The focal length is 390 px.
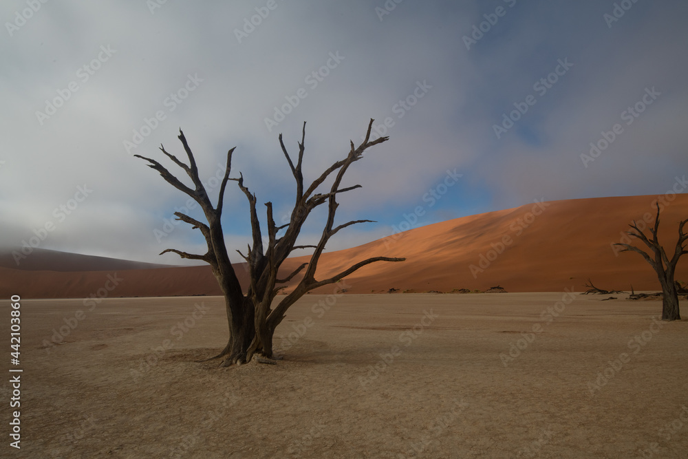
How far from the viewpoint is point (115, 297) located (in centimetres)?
5309

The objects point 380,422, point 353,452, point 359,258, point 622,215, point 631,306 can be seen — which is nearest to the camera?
point 353,452

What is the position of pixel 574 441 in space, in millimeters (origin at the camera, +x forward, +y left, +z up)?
(3459, -2063, -1899)

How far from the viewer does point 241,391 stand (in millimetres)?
5207

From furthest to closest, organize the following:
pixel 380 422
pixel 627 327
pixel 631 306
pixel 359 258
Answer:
1. pixel 359 258
2. pixel 631 306
3. pixel 627 327
4. pixel 380 422

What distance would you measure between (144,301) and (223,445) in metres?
36.3

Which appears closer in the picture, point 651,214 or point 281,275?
point 651,214

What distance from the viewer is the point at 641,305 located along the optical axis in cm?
1897

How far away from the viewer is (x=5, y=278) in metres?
63.1

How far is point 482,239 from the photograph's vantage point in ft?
189

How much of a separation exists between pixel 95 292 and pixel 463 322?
65883mm

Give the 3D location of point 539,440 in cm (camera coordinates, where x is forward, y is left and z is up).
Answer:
(349, -177, -190)

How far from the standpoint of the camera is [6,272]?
6550cm

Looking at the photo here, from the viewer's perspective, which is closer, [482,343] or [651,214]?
[482,343]

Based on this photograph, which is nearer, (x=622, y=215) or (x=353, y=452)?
(x=353, y=452)

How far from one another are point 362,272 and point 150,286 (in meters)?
36.6

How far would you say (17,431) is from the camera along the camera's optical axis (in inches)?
151

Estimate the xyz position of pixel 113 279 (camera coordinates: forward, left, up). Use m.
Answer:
(68.19, 40.78, -8.87)

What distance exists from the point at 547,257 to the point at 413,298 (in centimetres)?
2042

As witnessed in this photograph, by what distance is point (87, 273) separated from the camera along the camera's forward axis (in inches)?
2709

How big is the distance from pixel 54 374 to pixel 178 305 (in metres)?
23.8

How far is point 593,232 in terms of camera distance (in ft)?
151

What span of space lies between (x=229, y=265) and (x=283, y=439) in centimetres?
405
